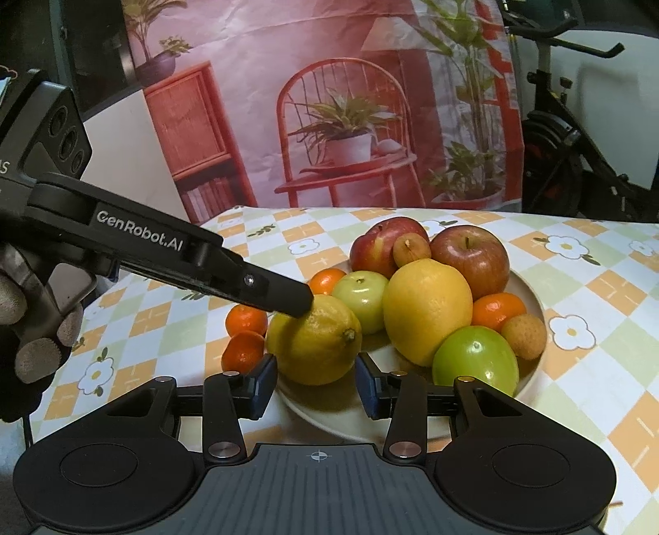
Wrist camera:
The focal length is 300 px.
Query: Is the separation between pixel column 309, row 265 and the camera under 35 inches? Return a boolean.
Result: True
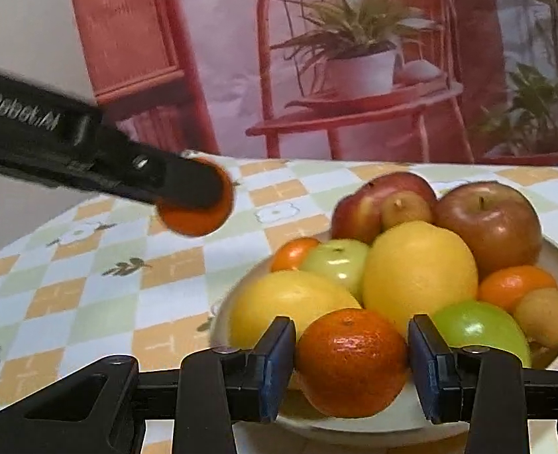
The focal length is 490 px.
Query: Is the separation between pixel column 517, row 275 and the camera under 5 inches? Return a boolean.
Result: False
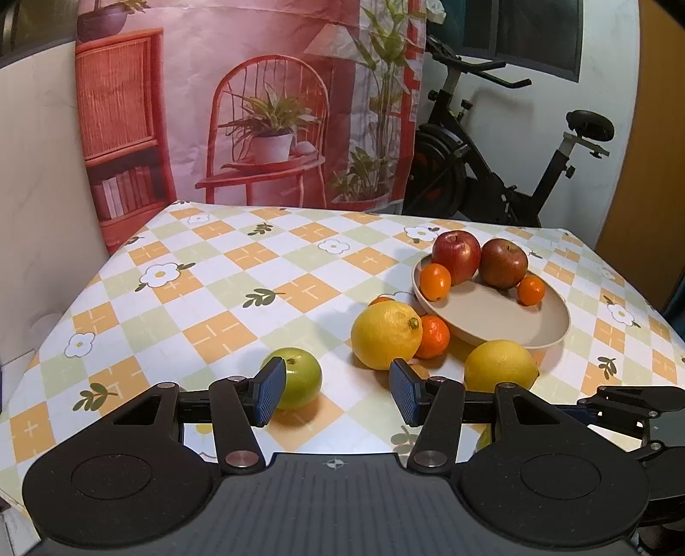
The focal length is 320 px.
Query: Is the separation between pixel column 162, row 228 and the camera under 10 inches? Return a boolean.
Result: False
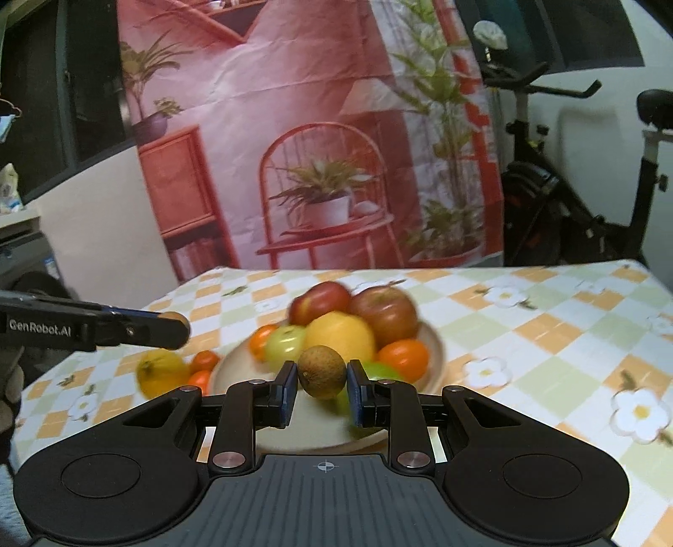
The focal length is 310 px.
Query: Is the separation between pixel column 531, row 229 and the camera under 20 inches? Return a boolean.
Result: False
